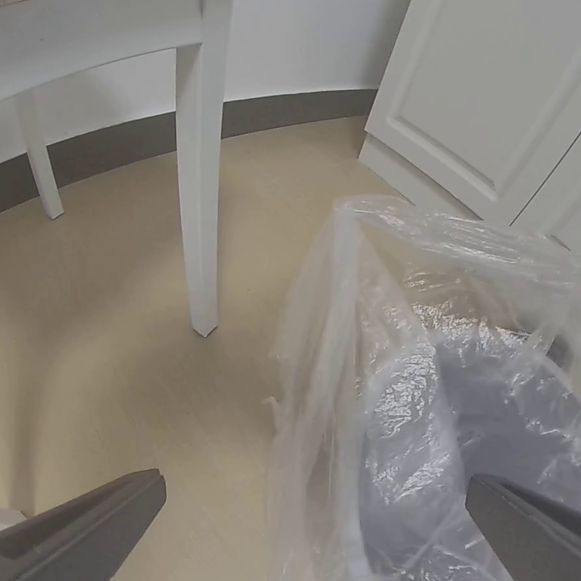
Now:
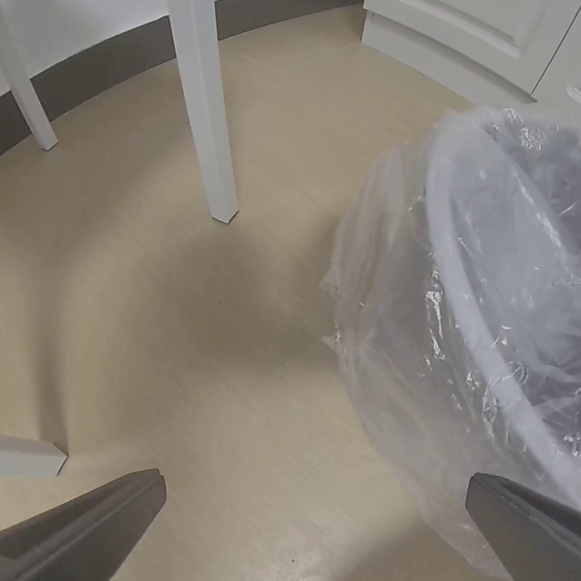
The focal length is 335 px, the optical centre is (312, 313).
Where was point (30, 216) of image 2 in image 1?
[26, 284]
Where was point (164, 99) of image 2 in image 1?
[168, 191]
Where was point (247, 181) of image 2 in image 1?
[229, 296]
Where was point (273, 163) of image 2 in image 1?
[255, 281]
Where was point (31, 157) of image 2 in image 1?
[35, 218]
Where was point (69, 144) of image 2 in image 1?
[73, 214]
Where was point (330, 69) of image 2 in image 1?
[324, 186]
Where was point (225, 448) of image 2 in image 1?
[175, 545]
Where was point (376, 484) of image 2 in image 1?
out of view
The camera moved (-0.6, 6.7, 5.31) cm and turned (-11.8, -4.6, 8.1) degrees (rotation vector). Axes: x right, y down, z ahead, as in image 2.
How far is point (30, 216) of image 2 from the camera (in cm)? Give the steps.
Match in image 1: (26, 284)
Lens distortion: too large to triangulate
Depth by eye ≈ 38.0 cm
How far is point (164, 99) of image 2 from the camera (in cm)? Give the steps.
Match in image 1: (168, 191)
Lens distortion: too large to triangulate
Depth by eye ≈ 50.2 cm
